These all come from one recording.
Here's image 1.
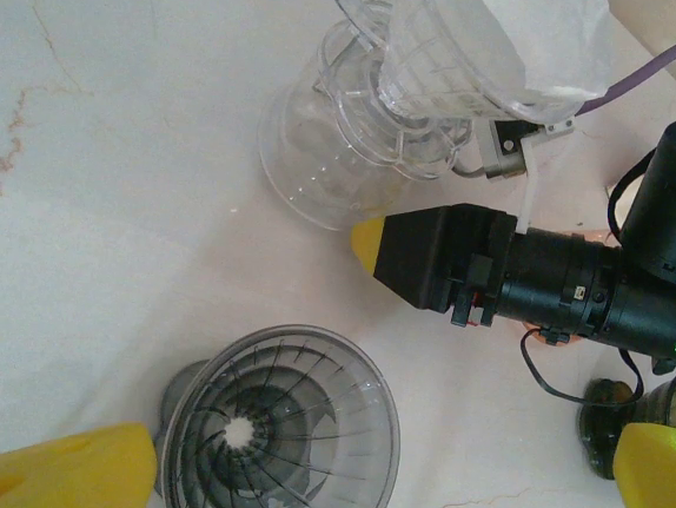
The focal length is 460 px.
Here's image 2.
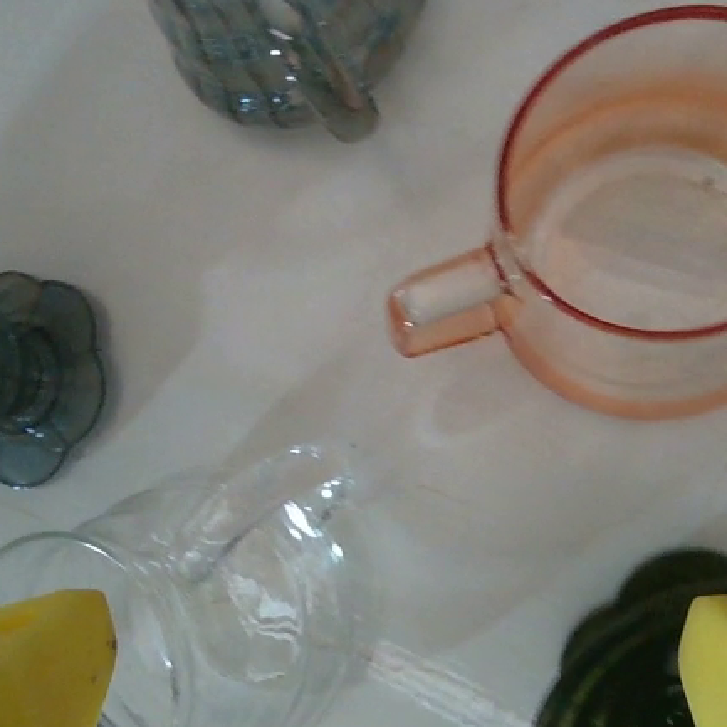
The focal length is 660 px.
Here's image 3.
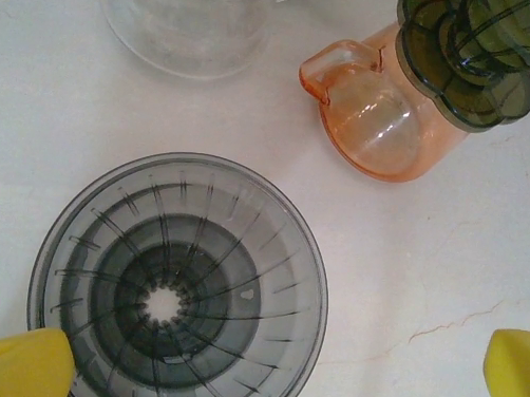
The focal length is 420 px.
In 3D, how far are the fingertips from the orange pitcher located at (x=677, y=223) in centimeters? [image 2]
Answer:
18.4 cm
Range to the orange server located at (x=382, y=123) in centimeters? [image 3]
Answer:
26.3 cm
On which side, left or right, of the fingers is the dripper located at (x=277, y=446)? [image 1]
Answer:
Left
